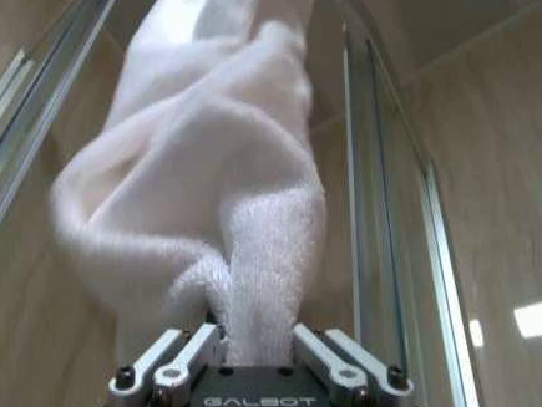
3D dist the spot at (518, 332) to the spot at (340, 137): 763 mm
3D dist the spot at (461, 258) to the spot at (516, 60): 498 mm
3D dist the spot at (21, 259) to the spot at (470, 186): 1149 mm
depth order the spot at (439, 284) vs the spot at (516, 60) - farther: the spot at (516, 60)
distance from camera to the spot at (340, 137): 1474 mm
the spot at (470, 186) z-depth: 1076 mm
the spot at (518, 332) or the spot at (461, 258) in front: the spot at (518, 332)
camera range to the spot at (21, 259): 974 mm
